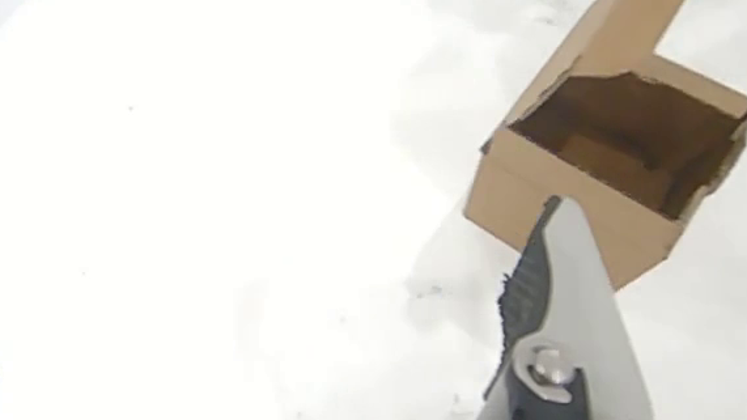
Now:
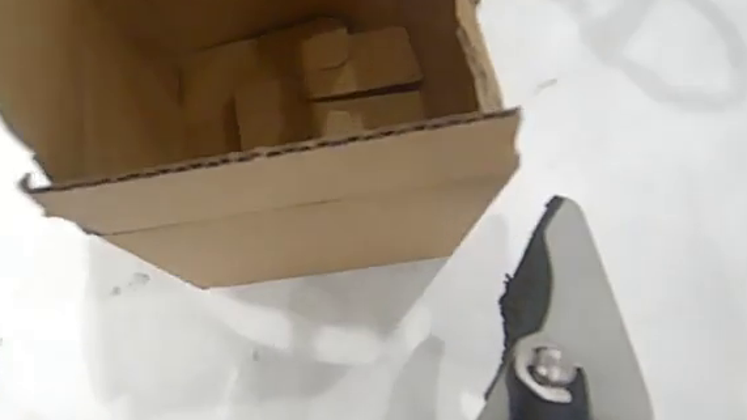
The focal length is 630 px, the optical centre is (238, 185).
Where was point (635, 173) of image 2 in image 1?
[745, 260]
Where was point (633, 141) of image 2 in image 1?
[745, 241]
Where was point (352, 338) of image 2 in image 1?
hidden
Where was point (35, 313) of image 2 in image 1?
[361, 305]
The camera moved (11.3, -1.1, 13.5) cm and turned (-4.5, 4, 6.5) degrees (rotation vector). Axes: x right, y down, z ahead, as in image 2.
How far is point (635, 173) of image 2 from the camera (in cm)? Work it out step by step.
In image 1: (745, 260)
Lens distortion: too large to triangulate
Depth ≈ 18.3 cm
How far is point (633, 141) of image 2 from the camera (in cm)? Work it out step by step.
In image 1: (745, 241)
Lens distortion: too large to triangulate
Depth ≈ 18.5 cm
